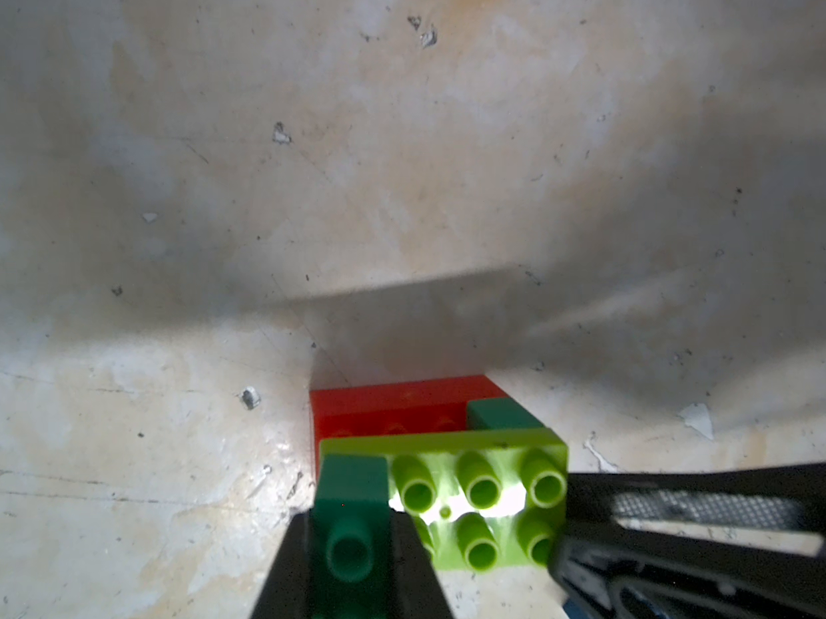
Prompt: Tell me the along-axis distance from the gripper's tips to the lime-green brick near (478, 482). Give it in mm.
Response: Approx. 14 millimeters

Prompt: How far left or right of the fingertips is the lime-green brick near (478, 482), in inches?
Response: 1.2 inches right

